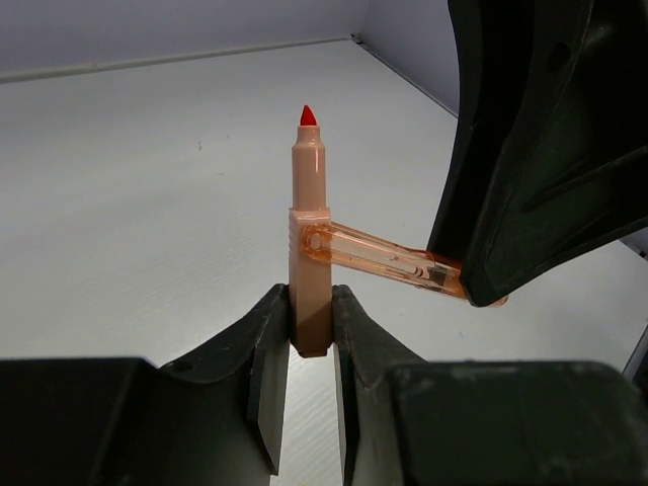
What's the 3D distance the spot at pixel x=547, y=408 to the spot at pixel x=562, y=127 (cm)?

I'd say 12.0 cm.

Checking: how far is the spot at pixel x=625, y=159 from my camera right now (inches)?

It's 4.9 in away.

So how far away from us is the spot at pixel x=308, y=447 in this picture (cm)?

Looks like 30.1 cm.

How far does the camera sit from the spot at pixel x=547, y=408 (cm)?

Looks like 3.2 cm.

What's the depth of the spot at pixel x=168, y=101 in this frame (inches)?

The depth is 20.5 in.

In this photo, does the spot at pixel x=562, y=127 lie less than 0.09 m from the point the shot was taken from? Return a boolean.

false

